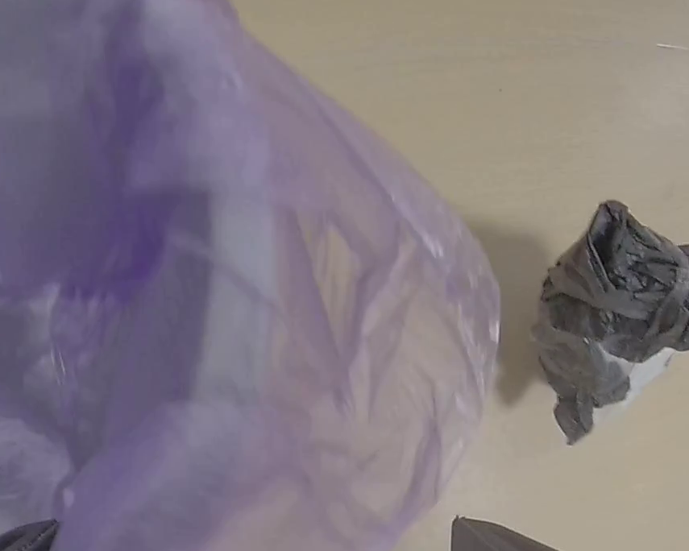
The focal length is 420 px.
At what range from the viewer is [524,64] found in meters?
0.377

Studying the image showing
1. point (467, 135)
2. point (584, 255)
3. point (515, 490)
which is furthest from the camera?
point (467, 135)

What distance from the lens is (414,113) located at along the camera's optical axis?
350 mm

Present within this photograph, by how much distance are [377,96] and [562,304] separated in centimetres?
22.2

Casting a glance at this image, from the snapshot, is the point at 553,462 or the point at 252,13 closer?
the point at 553,462

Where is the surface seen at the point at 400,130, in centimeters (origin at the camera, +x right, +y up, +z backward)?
(4.9, 11.9, -34.4)

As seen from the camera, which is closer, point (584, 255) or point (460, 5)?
point (584, 255)

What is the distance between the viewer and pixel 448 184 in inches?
13.30

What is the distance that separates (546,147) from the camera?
0.357 meters

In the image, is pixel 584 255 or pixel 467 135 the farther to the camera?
pixel 467 135

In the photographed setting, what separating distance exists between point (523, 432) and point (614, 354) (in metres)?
0.108

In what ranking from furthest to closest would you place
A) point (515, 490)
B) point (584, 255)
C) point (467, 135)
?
point (467, 135), point (515, 490), point (584, 255)

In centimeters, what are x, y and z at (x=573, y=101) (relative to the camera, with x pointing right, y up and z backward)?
(22.1, 16.4, -37.4)

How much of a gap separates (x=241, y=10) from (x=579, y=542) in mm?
551

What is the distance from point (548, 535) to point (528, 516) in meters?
0.027

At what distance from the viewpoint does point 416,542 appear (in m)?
0.274

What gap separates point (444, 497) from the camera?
0.925 feet

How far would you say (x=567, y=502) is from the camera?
29.3 centimetres

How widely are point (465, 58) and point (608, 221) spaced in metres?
0.255

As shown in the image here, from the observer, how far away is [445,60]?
0.367m

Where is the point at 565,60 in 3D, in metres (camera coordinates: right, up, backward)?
(0.226, 0.214, -0.386)

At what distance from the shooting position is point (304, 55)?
35.3cm

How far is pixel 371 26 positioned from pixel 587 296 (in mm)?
304
